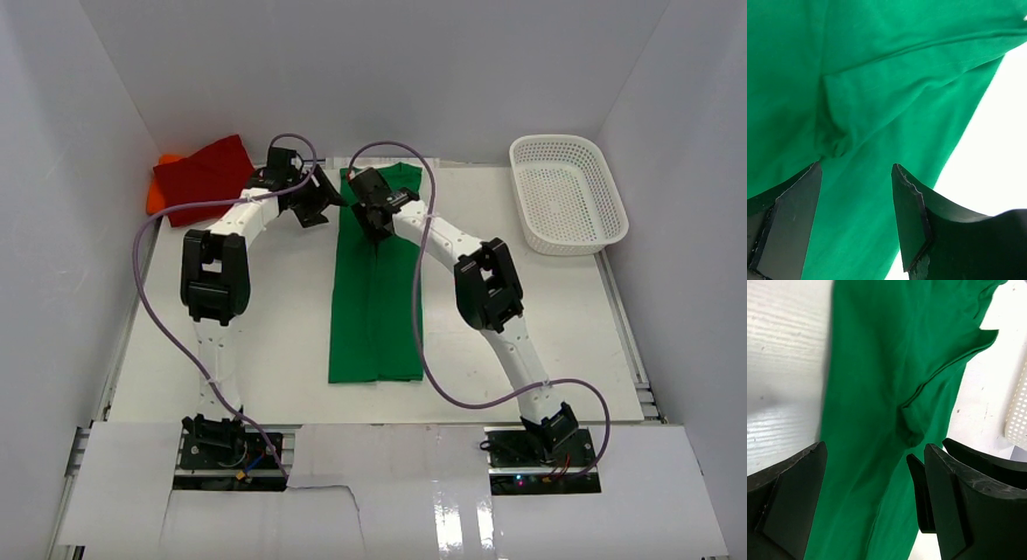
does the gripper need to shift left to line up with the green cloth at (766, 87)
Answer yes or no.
yes
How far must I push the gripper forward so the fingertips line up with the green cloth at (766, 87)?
It's 39 mm.
